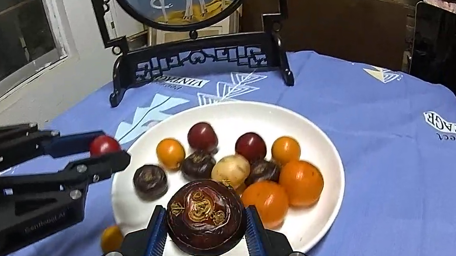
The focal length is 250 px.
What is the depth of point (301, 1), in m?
0.93
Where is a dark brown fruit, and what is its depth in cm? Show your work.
Location: (205, 213)
Endpoints: (167, 218), (245, 218)
Span in pixels = 245 - 167 = 78 px
Actual span ≈ 3.6 cm
Depth = focal length · actual span / span in pixels = 250 · 3.6 / 78 = 11.5 cm
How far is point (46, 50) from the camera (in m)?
1.11
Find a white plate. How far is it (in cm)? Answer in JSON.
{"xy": [230, 118], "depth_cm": 35.2}
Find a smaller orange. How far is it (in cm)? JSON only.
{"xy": [268, 196], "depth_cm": 20.7}
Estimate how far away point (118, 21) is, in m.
1.31
